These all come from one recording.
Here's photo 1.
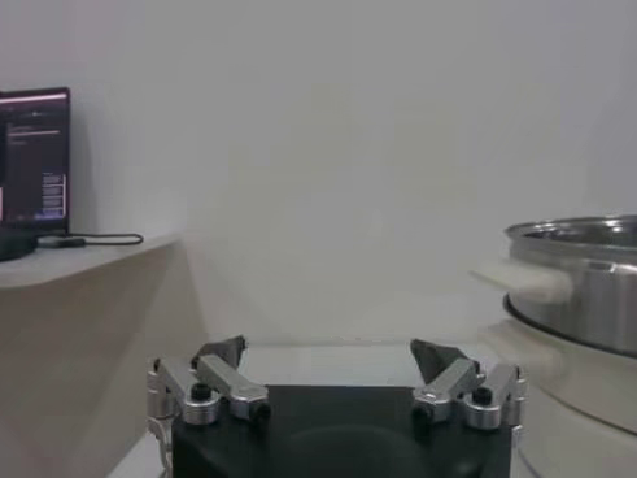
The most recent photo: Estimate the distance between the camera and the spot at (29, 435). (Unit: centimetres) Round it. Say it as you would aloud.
eighty-one centimetres
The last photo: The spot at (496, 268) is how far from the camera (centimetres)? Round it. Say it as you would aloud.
thirty-seven centimetres
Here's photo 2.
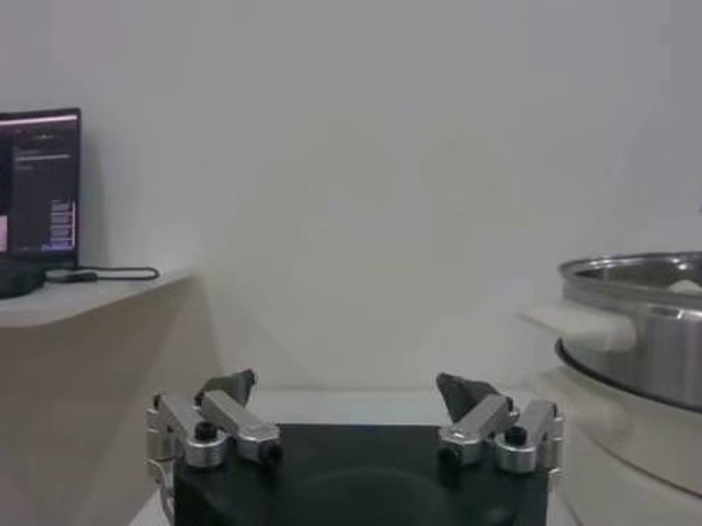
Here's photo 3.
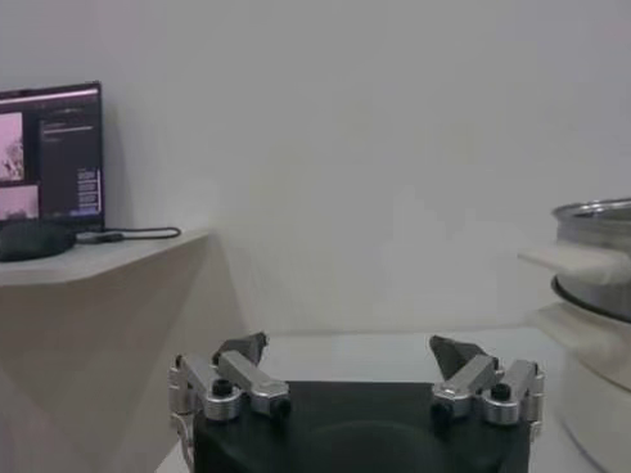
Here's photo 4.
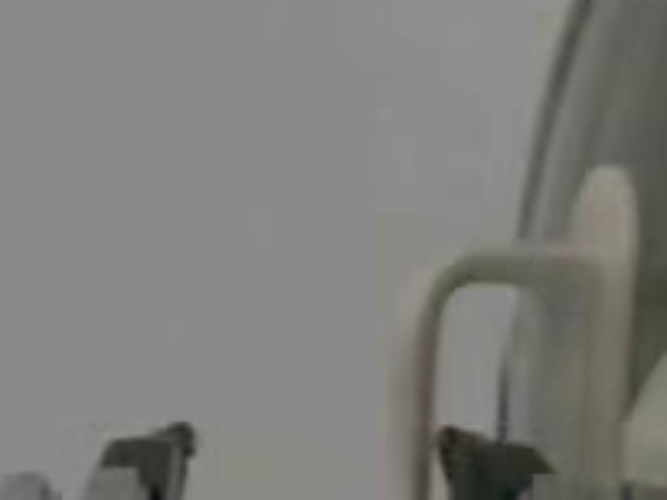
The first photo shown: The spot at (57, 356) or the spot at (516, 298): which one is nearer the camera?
the spot at (516, 298)
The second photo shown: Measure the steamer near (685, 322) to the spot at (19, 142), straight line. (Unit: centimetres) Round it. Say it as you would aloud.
eighty-eight centimetres
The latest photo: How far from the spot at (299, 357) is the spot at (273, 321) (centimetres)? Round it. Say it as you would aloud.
two centimetres
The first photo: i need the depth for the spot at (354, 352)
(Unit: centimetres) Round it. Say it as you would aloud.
sixty-nine centimetres
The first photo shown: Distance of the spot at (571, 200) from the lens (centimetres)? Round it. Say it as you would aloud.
sixty-seven centimetres
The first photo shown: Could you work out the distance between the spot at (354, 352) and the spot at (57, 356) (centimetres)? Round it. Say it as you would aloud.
fifty-six centimetres
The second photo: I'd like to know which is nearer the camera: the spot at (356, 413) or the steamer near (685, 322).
the steamer near (685, 322)
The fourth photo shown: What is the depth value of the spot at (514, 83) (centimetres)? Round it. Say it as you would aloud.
fifty-five centimetres
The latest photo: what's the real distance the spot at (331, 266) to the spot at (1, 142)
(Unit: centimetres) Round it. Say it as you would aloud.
eighteen centimetres
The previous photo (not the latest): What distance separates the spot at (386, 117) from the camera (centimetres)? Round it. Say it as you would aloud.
sixty-eight centimetres
